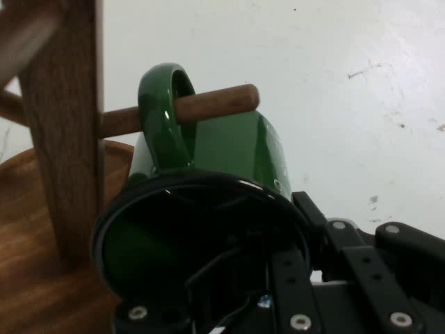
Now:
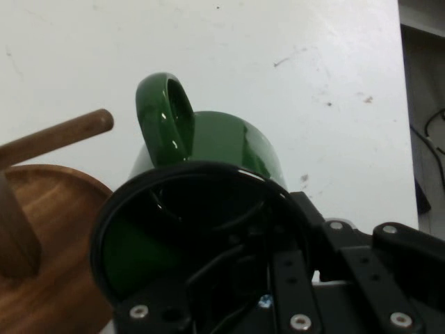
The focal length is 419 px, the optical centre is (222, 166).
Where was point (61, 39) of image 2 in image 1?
[136, 17]
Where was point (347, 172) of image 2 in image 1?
[417, 200]
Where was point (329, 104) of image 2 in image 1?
[402, 126]
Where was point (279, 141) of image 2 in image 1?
[350, 157]
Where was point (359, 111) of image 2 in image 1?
[432, 138]
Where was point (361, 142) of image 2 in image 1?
[433, 171]
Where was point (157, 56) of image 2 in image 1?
[231, 49]
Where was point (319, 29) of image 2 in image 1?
[394, 47]
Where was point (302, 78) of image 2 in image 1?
[375, 95]
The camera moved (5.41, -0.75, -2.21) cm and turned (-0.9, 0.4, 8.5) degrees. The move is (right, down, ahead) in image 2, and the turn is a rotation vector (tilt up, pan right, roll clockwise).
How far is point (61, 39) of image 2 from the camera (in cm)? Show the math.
In image 1: (136, 17)
Lens distortion: small
Without the rotation = (136, 17) rotated by (0.9, -0.4, -8.5) degrees = (111, 24)
Disparity in x = 111 - 61 = 50 px
Pixels from centre = 111 - 222 = -111 px
Depth = (focal length * move right - pixels from centre * move ahead) / disparity = (419 * 5.41 - (-111) * (-2.21)) / 50 = (2266.79 - 245.31) / 50 = 2021.48 / 50 = 40.4 cm
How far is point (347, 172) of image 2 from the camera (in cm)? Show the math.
In image 1: (417, 200)
Lens distortion: small
Without the rotation = (417, 200) rotated by (0.9, -0.4, -8.5) degrees = (416, 164)
Disparity in x = 416 - 347 = 69 px
Pixels from centre = 416 - 222 = 194 px
Depth = (focal length * move right - pixels from centre * move ahead) / disparity = (419 * 5.41 - 194 * (-2.21)) / 69 = (2266.79 - (-428.74)) / 69 = 2695.53 / 69 = 39.1 cm
